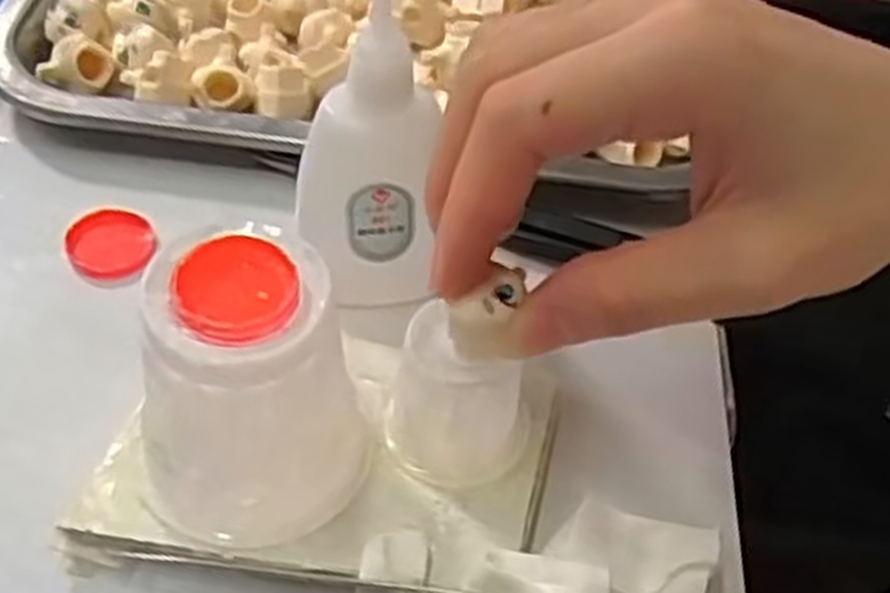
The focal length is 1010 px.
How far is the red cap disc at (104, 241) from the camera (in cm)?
30.6
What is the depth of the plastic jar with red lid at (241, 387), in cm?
22.8
